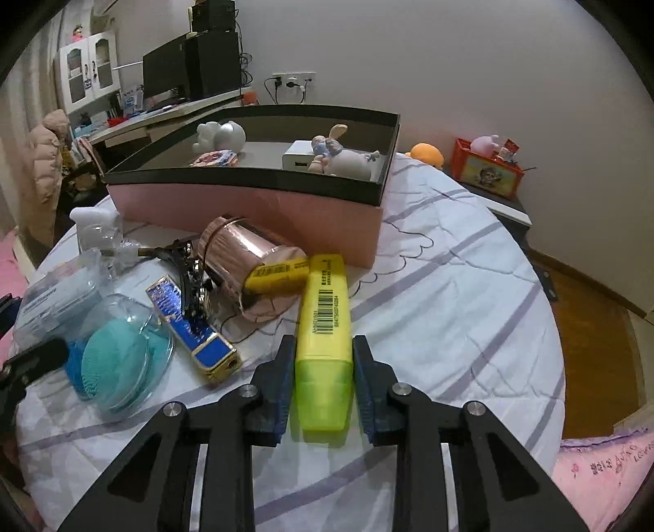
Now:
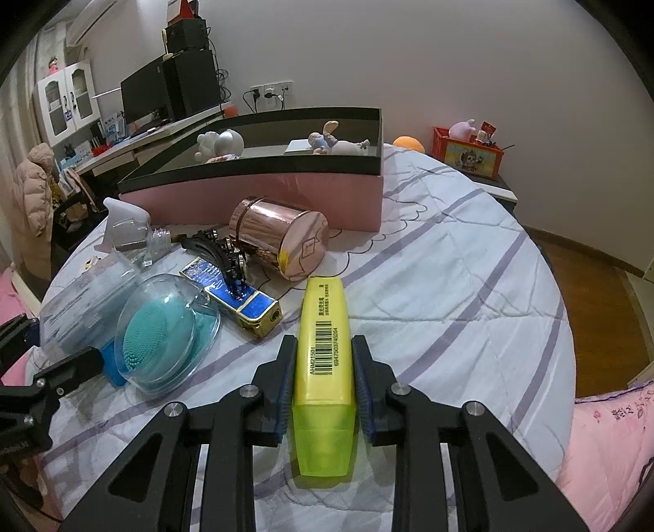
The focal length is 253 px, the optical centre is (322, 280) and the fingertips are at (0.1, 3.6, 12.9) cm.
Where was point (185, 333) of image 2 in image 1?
[137, 365]
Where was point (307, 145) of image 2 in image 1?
[310, 149]
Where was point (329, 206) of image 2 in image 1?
[315, 234]
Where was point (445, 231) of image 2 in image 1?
[449, 277]
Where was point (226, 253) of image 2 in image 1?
[191, 280]
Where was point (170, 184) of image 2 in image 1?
[152, 184]
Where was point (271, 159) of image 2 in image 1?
[253, 171]
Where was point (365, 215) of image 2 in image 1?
[356, 247]
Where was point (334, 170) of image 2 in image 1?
[323, 194]
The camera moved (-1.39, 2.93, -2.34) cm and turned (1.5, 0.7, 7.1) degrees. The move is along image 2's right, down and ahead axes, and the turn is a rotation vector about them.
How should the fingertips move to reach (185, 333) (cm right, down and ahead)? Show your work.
Match in image 1: (137, 365)
Lens distortion: too large to triangulate
Depth by eye: about 11.2 cm
Right of the camera: about -6.9 cm
Down from the camera: about 2.7 cm
Offset = (right, down, depth) - fingertips = (-6.9, 2.7, 11.2) - (0.1, 3.6, 12.9) = (-7.0, -0.9, -1.7) cm
Would the fingertips close on that exact spot? no
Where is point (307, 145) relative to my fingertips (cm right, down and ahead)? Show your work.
Match in image 1: (310, 149)
Lens distortion: too large to triangulate
Depth by eye: about 25.8 cm
Right of the camera: about -1.7 cm
Down from the camera: about -15.3 cm
Offset = (right, down, depth) - fingertips = (-1.7, -15.3, 25.8) - (0.1, 3.6, 12.9) = (-1.8, -18.9, 12.9) cm
Would the fingertips close on that exact spot? no
